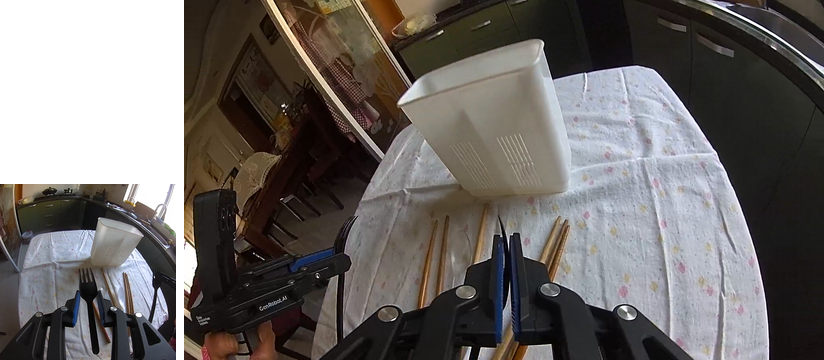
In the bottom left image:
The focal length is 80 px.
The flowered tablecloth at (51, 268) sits 0.263 m from the camera.
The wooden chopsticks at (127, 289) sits 0.264 m from the camera.
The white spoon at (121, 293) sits 0.254 m from the camera.
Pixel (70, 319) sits 0.067 m from the camera.
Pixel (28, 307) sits 0.177 m from the camera.
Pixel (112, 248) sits 0.236 m from the camera.
